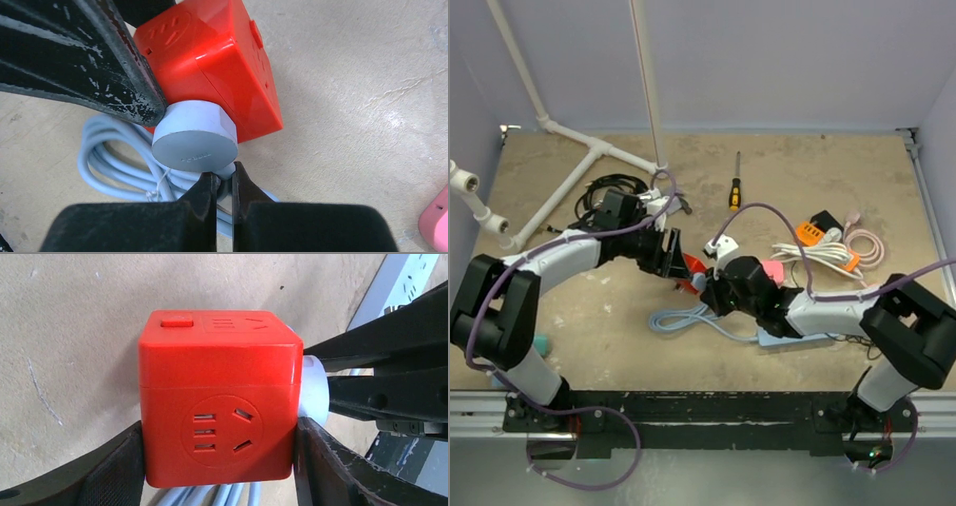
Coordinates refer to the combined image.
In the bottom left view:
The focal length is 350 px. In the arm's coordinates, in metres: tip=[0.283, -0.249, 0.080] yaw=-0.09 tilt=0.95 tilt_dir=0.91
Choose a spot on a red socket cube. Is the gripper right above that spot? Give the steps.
Red socket cube: pixel (220, 400)
Spot straight below the gripper: (226, 423)
Error right in the image ~ -0.015 m
Error up in the image ~ 0.015 m
Image right, in the arm's axes = (cos(yaw), sin(yaw)) = (cos(-0.09), sin(-0.09)) = (0.996, -0.090)
Image up, in the arm's axes = (-sin(yaw), cos(yaw)) = (0.090, 0.996)
Move = error right * image right + error up * image up = -0.015 * (0.996, -0.090) + 0.015 * (0.090, 0.996) = (-0.014, 0.016) m
New position = tip + move = (0.283, -0.249) + (-0.014, 0.016) = (0.269, -0.233) m
Length of the move = sqrt((-0.014)**2 + 0.016**2) = 0.021 m
Lined up (within 0.02 m)? 0.021 >= 0.02, so no
